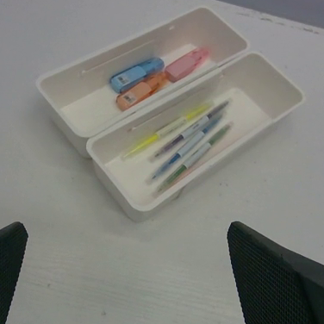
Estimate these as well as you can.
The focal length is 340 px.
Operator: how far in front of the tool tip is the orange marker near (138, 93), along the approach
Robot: 0.302 meters.
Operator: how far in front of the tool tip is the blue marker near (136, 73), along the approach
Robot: 0.334 meters.
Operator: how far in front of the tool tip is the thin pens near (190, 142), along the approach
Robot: 0.243 meters.
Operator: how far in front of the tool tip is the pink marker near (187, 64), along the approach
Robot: 0.365 meters.
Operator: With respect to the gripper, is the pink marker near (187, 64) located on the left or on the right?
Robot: Right.
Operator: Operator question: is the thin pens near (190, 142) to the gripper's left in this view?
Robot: No.
